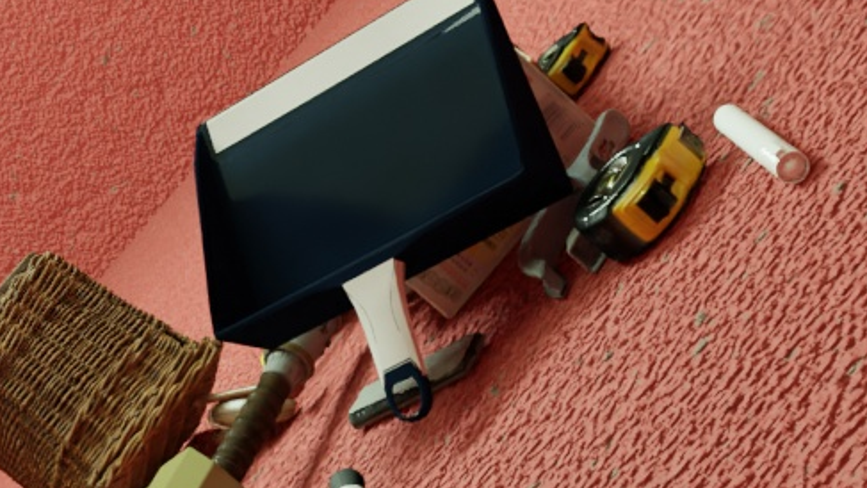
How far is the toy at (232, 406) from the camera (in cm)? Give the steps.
Opposite edges: (205, 414), (299, 406)
Physical span ~ 7.3 cm
Apparent span = sqrt((299 - 205)**2 + (414 - 406)**2) = 94 px
Focal length ~ 1630 px
Depth = focal length * physical span / apparent span = 1630 * 7.3 / 94 = 126.6 cm
